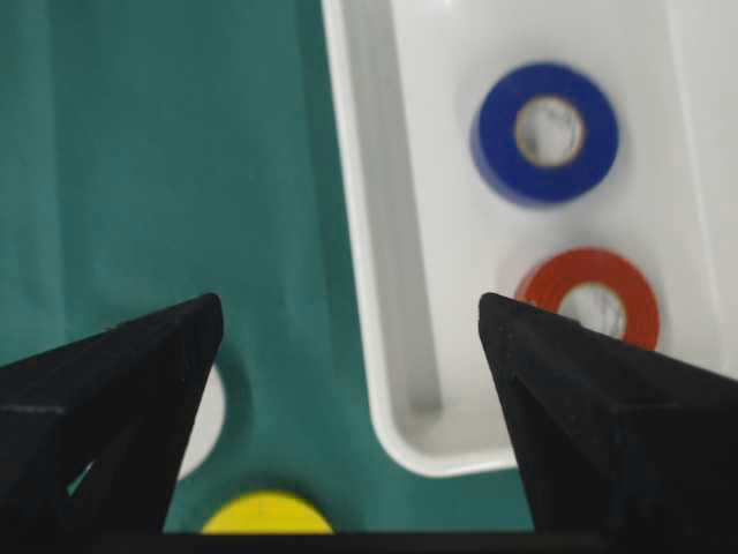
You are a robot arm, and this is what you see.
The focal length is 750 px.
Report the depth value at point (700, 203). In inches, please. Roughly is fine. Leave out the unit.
16

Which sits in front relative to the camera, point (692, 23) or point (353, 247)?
point (353, 247)

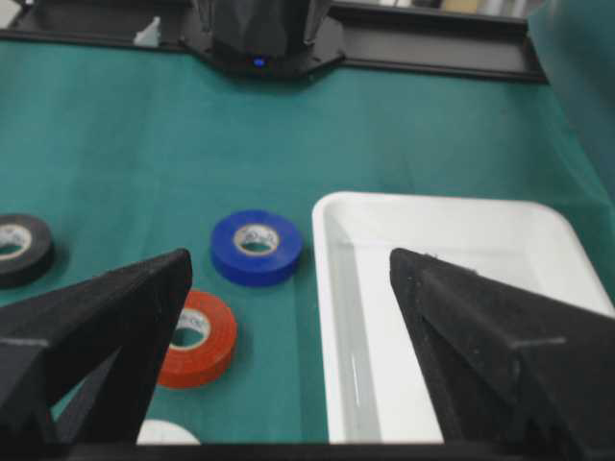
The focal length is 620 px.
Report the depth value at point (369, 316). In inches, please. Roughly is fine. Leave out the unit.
19

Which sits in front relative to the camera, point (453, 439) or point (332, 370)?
point (453, 439)

